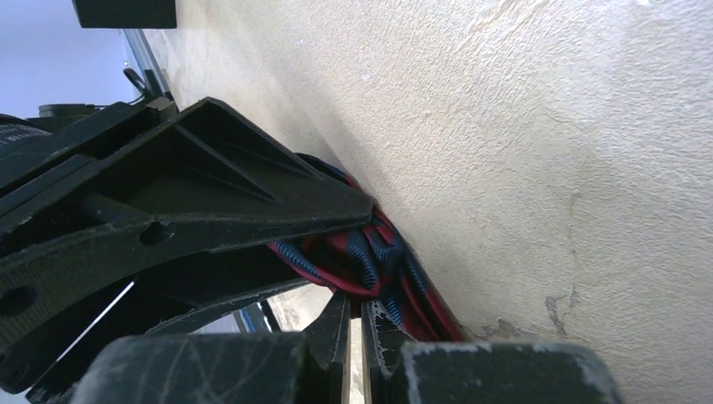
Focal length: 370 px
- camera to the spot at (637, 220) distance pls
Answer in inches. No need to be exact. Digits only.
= 3
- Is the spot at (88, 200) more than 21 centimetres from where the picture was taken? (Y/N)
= N
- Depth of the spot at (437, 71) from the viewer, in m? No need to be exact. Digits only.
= 0.11
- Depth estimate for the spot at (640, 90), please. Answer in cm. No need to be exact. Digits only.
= 7
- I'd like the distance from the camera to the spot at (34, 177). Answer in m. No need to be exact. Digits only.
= 0.10
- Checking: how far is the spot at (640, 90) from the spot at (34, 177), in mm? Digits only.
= 155
